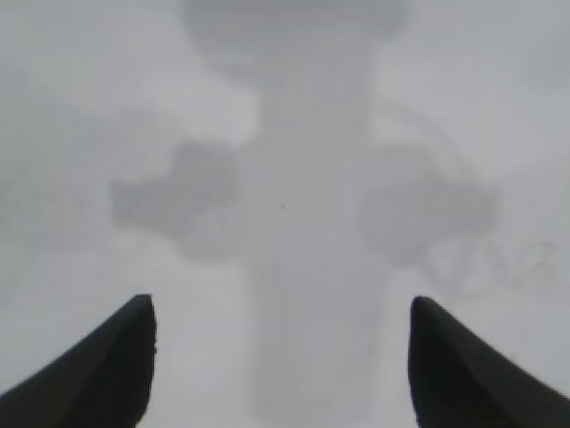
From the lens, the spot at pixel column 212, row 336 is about 0.24 m away.
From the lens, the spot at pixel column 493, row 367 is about 0.09 m away.
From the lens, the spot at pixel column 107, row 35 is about 0.20 m away.
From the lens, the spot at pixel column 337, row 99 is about 0.22 m away.
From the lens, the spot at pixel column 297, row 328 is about 0.25 m away.
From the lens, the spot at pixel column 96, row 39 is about 0.20 m away.
